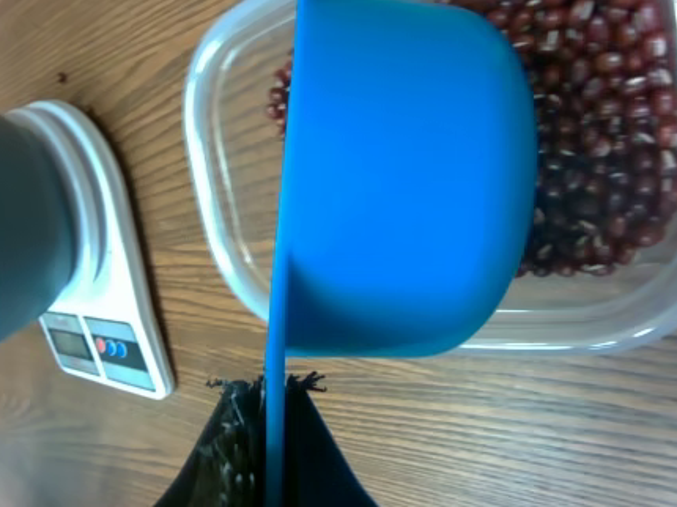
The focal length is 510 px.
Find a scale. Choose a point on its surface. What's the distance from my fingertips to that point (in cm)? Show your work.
Where the fingertips would meet: at (276, 408), depth ~ 9.5 cm
Scale: at (101, 328), depth ~ 37.5 cm
Forward = object depth - fingertip depth = 37.5 - 9.5 = 28.0 cm
Right of the fingertips ~ -12.9 cm
Down from the fingertips ~ 4.4 cm
Total distance = sqrt(forward**2 + right**2 + down**2) = sqrt(28.0**2 + (-12.9)**2 + 4.4**2) = 31.1 cm
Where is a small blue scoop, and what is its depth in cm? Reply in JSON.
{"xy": [405, 202], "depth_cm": 9.9}
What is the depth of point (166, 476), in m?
0.404
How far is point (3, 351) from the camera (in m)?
0.571
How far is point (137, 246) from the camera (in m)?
0.344
